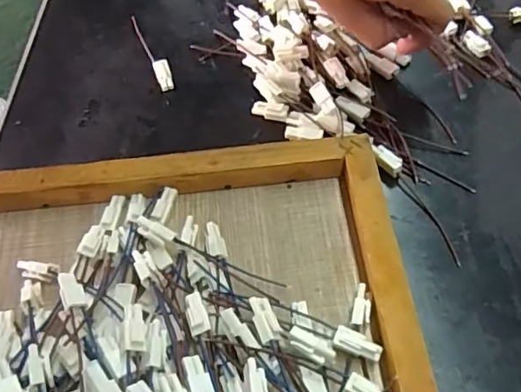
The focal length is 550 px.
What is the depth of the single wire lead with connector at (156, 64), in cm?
43.4
